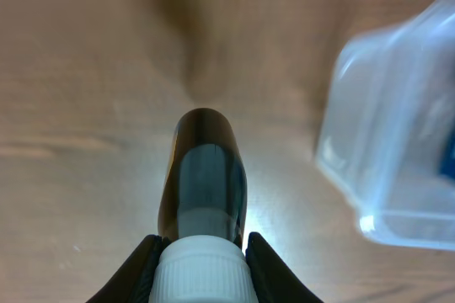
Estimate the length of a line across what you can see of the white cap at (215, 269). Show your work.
Physical size ≈ 2.5 cm
Edges: (156, 269), (248, 269)
Size in pixels = 248 - 156 = 92 px
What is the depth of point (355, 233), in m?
0.28
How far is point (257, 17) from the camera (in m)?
0.22
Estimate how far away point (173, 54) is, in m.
0.23
